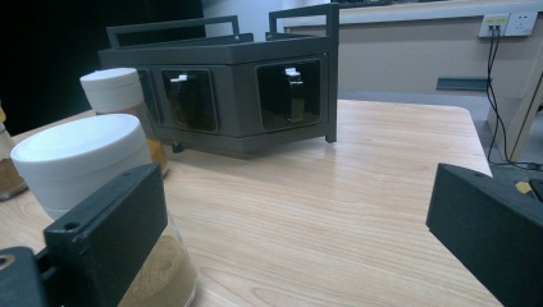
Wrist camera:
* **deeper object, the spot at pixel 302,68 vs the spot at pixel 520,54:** spot at pixel 520,54
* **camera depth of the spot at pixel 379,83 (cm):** 155.7
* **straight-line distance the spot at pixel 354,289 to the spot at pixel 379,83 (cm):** 155.4
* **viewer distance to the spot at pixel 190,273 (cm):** 18.6
